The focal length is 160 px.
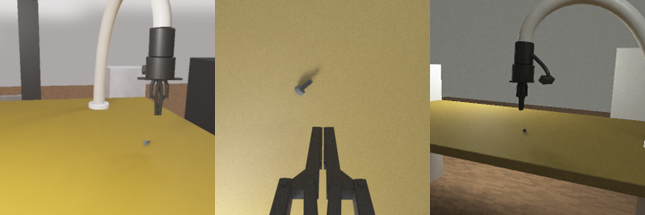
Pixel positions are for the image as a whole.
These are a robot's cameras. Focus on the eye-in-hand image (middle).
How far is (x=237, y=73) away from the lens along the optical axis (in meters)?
0.21

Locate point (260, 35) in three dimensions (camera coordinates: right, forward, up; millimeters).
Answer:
(-72, 181, 84)

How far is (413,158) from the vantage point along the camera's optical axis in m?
0.30

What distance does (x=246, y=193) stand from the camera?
0.37 m

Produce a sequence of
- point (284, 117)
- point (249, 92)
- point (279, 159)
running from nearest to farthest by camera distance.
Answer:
point (249, 92) → point (284, 117) → point (279, 159)

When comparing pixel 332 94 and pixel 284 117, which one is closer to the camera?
pixel 332 94

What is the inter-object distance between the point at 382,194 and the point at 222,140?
0.37 meters

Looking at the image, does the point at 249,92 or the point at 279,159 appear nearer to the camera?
the point at 249,92

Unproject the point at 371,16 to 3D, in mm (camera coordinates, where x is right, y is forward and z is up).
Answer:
(54, 171, 99)

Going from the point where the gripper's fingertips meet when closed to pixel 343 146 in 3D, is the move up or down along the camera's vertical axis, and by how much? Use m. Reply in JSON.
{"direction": "down", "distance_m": 0.049}

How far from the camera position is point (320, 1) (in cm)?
16.3

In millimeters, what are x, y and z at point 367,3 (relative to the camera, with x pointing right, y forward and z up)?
(47, 164, 110)

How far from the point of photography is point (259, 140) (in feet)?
0.90

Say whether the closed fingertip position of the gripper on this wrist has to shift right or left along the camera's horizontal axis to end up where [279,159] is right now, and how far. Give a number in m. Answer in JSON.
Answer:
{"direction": "left", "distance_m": 0.085}

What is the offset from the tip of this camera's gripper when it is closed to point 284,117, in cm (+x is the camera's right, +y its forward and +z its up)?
(-6.1, 10.6, 0.6)

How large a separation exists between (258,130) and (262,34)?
153mm

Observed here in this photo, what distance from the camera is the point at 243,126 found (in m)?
0.26

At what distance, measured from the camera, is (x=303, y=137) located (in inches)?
10.65

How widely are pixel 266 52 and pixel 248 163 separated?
228 millimetres

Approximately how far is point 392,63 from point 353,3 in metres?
0.09

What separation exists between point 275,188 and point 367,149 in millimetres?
231

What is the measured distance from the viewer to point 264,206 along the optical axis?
1.330ft

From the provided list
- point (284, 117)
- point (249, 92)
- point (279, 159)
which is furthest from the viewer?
point (279, 159)

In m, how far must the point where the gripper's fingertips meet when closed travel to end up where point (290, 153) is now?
0.18

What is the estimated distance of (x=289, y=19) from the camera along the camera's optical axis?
0.17 meters

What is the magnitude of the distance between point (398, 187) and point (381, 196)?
1.94 inches
